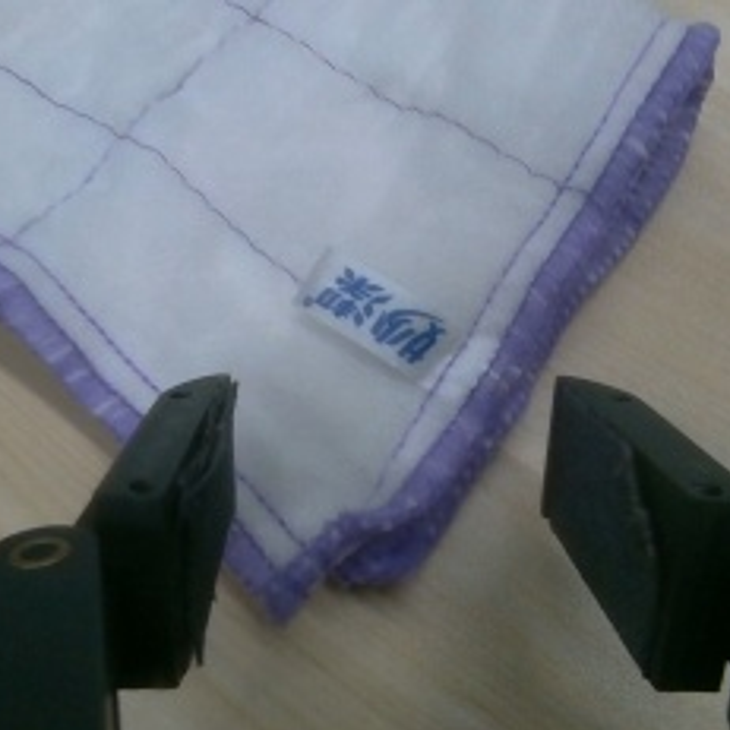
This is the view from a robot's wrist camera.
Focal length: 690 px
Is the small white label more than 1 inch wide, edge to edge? no
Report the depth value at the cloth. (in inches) 5.8 inches
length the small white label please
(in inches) 1.2 inches
